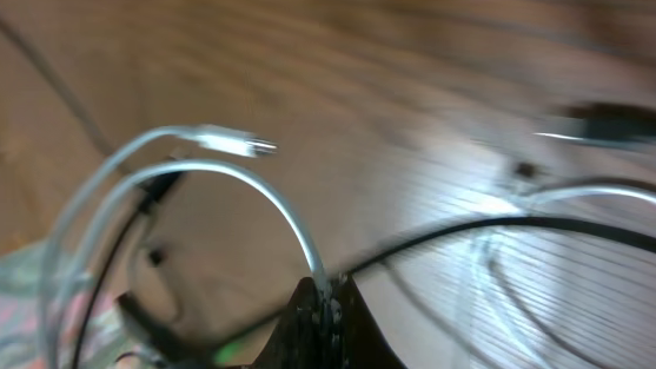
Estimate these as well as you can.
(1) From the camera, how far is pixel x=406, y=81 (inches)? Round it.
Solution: 7 in.
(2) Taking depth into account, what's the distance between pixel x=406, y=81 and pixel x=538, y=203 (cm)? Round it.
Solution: 8 cm.
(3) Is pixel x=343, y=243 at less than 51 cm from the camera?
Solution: Yep.
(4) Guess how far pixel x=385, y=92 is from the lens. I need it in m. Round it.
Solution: 0.19 m.
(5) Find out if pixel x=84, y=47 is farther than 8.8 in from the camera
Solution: Yep.
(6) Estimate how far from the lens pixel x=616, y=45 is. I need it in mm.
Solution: 129 mm.
